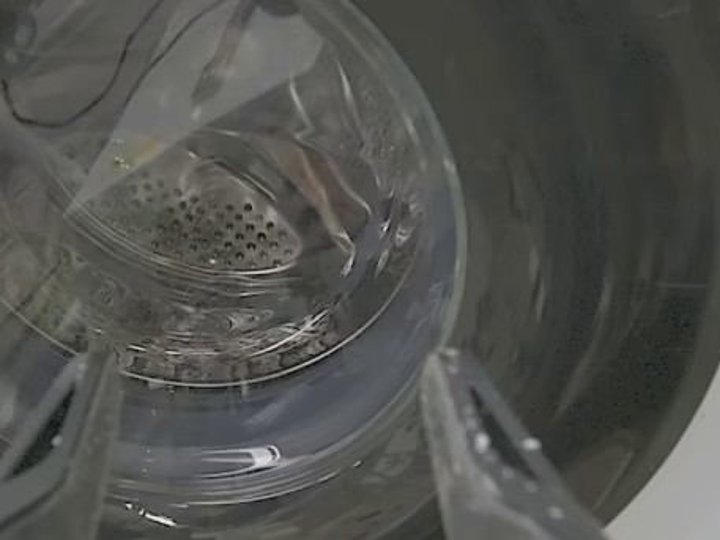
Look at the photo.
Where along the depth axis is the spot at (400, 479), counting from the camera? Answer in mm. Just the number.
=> 392
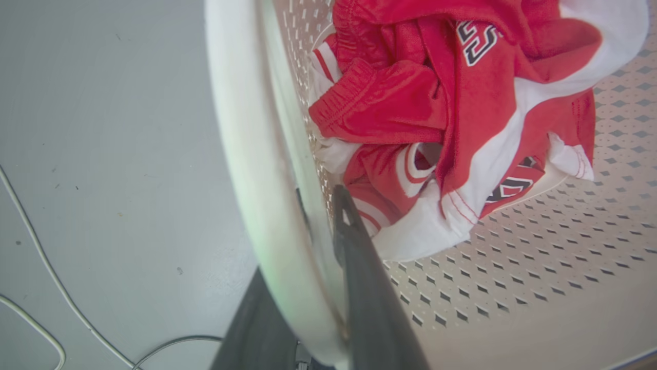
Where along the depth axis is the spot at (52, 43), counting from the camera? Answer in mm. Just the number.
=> 351
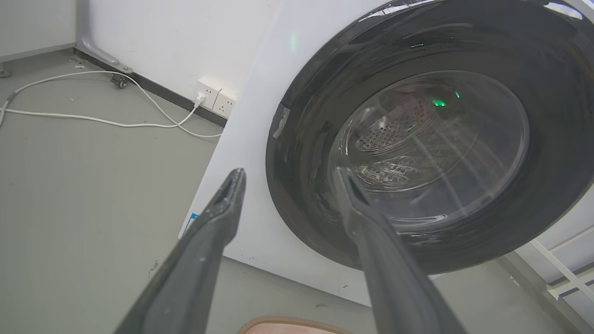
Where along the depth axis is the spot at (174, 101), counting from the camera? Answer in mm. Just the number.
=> 1043
